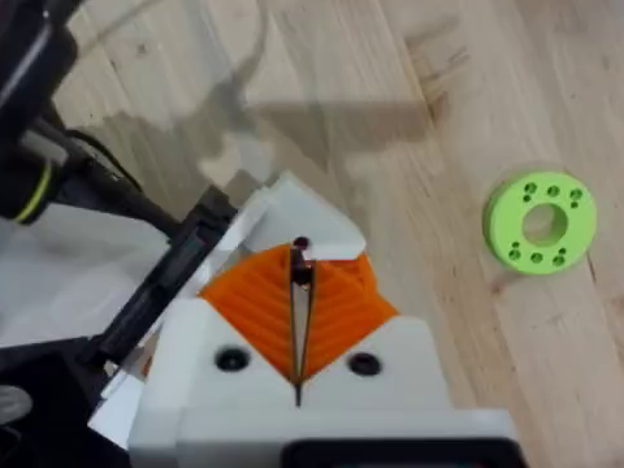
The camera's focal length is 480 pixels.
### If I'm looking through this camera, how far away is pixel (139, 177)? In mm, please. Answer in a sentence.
Along the camera's viewing axis, pixel (139, 177) is 402 mm out.

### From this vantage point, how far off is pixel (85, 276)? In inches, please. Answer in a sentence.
Pixel (85, 276) sits 7.0 in from the camera.

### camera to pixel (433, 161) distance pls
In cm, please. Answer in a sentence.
The distance from the camera to pixel (433, 161) is 41.1 cm.

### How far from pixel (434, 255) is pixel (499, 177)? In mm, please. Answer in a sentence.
A string stretched from pixel (499, 177) to pixel (434, 255) would measure 86 mm.

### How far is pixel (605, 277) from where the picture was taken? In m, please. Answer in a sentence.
The camera sees pixel (605, 277) at a depth of 0.444 m.

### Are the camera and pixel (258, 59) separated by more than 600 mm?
no

